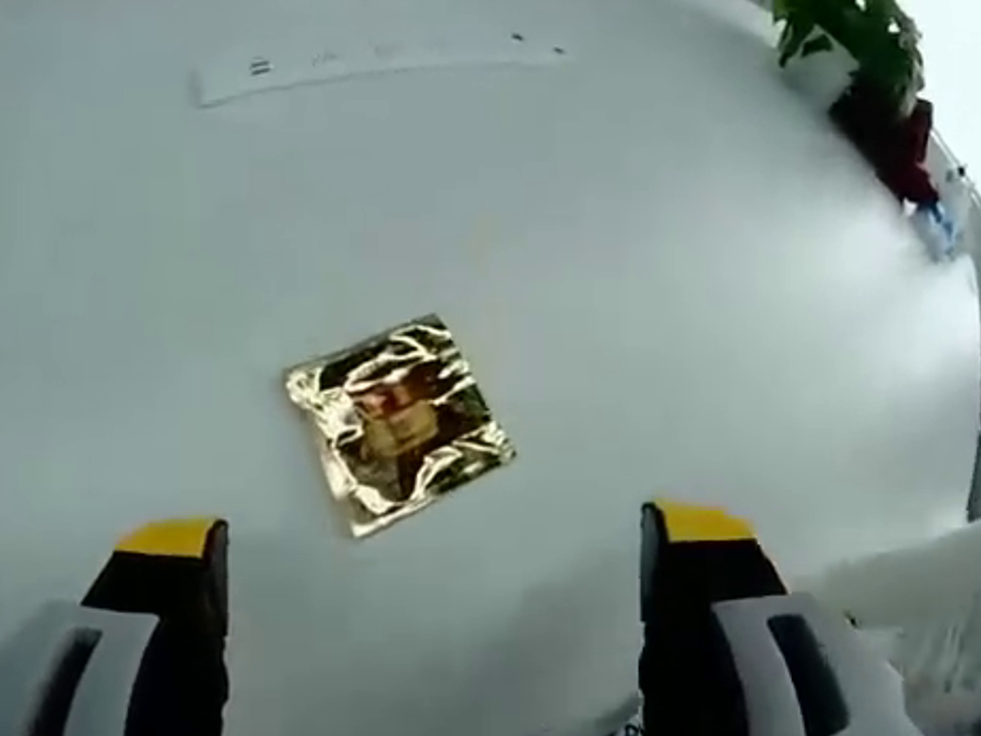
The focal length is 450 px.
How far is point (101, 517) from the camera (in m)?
0.120
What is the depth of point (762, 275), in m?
0.232
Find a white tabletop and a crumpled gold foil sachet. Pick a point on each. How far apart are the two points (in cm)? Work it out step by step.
White tabletop: pixel (56, 286), depth ≈ 15.9 cm
Crumpled gold foil sachet: pixel (396, 424), depth ≈ 15.7 cm
Difference in the image plane ≈ 17.2 cm
Depth difference = 15.9 - 15.7 = 0.2 cm
Total distance = sqrt(difference in the image plane^2 + depth difference^2) = sqrt(17.2^2 + 0.2^2) = 17.2 cm
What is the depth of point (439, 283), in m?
0.190
